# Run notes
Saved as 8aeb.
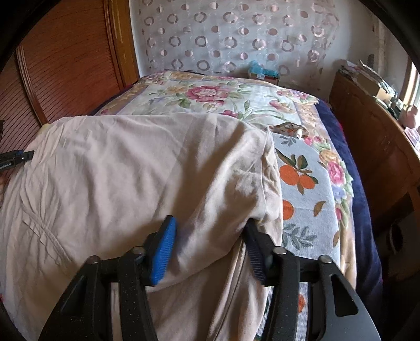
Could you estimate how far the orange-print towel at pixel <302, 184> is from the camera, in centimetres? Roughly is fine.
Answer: About 17 cm.
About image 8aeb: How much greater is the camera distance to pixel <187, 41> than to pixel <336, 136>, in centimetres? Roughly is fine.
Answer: 64 cm more distance.
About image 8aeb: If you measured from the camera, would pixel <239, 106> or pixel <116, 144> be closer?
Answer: Pixel <116, 144> is closer to the camera.
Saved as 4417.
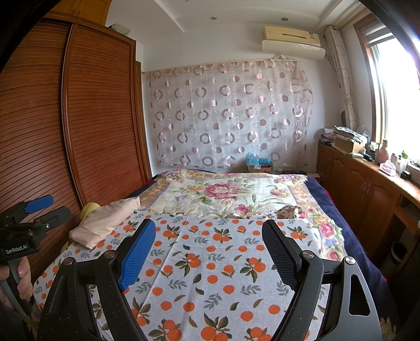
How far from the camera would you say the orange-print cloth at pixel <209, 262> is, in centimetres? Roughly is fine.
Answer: Roughly 32 cm from the viewpoint.
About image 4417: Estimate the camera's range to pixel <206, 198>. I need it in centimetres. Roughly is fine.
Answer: About 113 cm.
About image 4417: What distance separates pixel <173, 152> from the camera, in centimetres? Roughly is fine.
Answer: Estimated at 223 cm.
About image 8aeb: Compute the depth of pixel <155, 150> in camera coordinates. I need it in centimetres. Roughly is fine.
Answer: The camera is 19 cm from pixel <155, 150>.
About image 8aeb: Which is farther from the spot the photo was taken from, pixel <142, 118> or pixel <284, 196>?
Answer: My answer is pixel <142, 118>.
